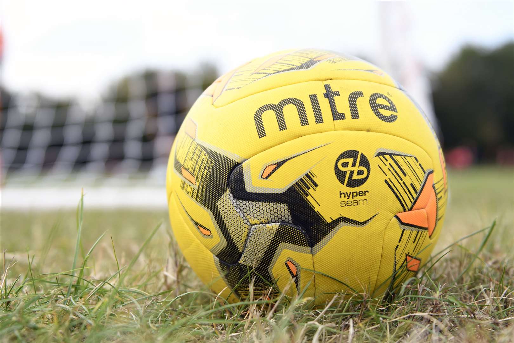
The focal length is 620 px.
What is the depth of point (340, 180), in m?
0.471
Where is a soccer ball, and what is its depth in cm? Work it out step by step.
Position in the image: (306, 179)
Edges: (166, 181), (446, 179)
Apparent span = sqrt((446 - 166)^2 + (181 - 179)^2) = 280 px
Physical span: about 22.0 cm
Distance = focal length * physical span / apparent span = 620 * 22.0 / 280 = 48.7 cm
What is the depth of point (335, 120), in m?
0.484
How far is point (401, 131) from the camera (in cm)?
50.1
